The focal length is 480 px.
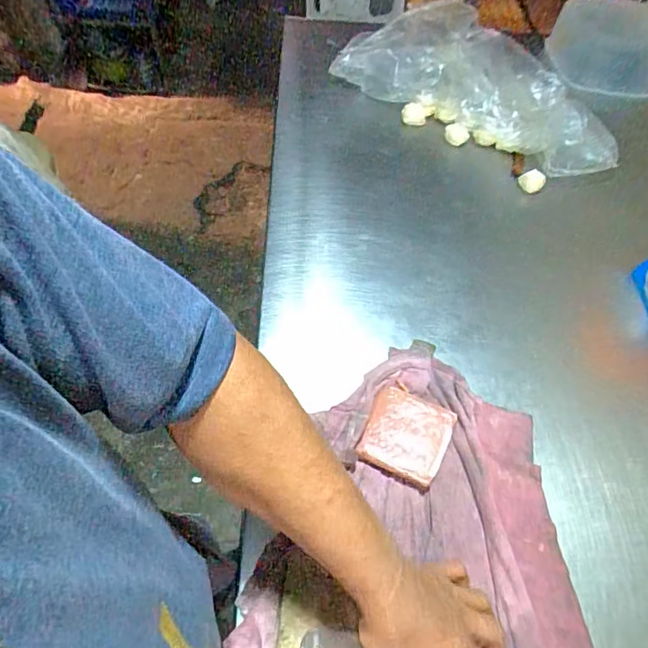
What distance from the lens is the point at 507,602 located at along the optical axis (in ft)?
1.612

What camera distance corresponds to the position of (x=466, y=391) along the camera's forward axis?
0.634m

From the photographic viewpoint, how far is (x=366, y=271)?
749mm

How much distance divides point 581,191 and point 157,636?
0.941m

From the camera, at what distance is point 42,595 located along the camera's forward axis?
0.186 metres

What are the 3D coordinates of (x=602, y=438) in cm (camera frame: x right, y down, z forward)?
(36.8, 15.2, 62.1)

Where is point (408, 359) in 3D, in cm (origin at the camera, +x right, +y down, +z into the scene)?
(11.4, 4.8, 64.4)

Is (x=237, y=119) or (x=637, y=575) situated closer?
(x=637, y=575)

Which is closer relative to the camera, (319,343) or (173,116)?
(319,343)

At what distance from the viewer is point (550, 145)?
0.865 meters

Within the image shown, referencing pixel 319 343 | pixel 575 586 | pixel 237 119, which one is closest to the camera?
pixel 575 586

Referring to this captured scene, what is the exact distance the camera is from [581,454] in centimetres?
60.6

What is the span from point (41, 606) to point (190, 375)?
0.141 m

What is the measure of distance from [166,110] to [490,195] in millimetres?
1807

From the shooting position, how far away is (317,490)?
0.340 m

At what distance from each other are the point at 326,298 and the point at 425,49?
0.577m

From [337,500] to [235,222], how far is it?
1.799 meters

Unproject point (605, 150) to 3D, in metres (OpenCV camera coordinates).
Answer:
(0.519, -0.318, 0.876)

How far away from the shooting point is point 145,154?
7.002 feet

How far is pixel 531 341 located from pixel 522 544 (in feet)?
0.971

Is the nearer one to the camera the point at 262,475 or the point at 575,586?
the point at 262,475

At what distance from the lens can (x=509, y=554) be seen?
512 millimetres

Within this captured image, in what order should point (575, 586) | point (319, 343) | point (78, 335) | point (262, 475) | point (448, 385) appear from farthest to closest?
point (319, 343)
point (448, 385)
point (575, 586)
point (262, 475)
point (78, 335)
